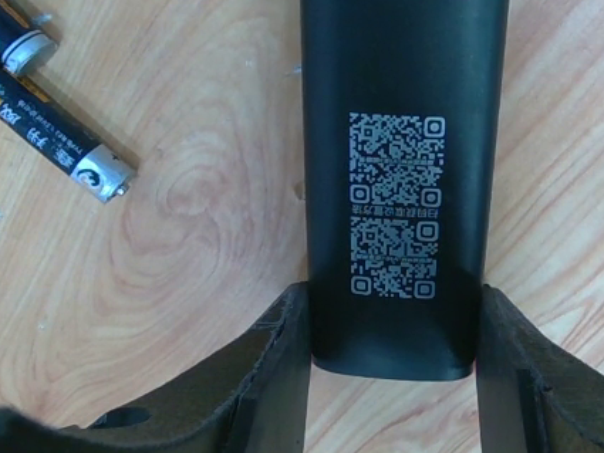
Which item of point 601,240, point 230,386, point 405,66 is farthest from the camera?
point 601,240

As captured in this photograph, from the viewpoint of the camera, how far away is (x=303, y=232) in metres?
0.147

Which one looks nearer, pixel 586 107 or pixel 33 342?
pixel 586 107

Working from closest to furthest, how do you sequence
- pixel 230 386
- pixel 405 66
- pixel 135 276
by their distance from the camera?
pixel 230 386 < pixel 405 66 < pixel 135 276

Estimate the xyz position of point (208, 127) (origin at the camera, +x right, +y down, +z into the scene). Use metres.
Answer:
(-0.020, -0.022, 0.141)

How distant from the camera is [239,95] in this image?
0.450ft

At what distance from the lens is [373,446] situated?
0.130 feet

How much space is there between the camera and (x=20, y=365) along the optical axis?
17.4 cm

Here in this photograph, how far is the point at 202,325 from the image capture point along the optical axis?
0.162m

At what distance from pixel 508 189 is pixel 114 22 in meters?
0.092

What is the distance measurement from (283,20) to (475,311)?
2.90 inches

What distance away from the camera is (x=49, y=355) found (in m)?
0.172

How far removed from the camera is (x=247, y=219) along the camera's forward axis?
0.487 ft

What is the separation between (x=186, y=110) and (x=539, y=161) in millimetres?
79

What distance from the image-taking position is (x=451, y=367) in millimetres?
93

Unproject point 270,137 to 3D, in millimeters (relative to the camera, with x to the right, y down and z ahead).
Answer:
(-6, -20, 140)

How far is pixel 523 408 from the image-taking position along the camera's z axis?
0.080 m

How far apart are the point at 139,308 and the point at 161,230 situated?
0.075 ft

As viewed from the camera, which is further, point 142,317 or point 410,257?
point 142,317

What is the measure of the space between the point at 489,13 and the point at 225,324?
99 mm

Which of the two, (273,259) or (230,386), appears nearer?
(230,386)

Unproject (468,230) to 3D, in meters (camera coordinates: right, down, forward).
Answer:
(0.033, 0.001, 0.120)

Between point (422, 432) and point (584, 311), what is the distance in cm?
9.6
